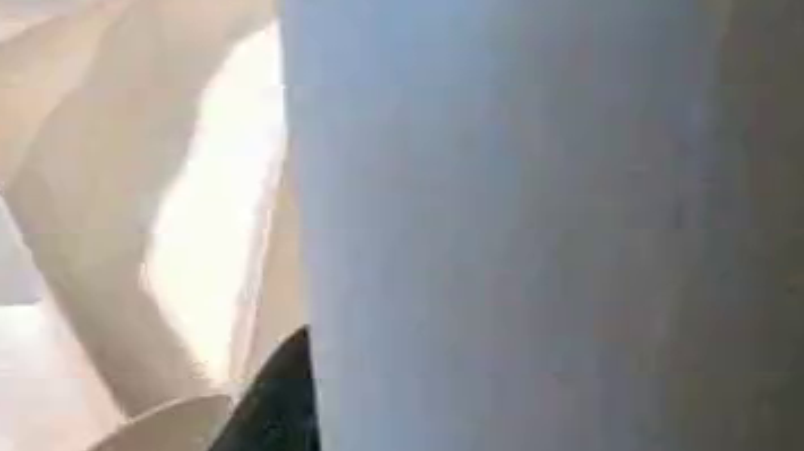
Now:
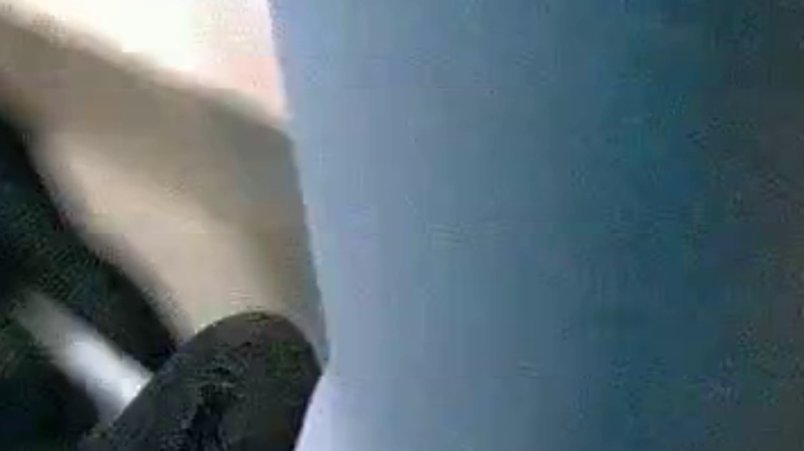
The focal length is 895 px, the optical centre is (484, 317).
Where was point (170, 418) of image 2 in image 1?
on the gripper
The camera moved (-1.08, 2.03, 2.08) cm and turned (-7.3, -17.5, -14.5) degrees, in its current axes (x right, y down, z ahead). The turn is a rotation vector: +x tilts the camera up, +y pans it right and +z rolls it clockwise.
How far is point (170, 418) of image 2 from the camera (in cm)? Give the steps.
In image 1: it moves with the camera, so can't triangulate
Depth by eye: about 8.5 cm
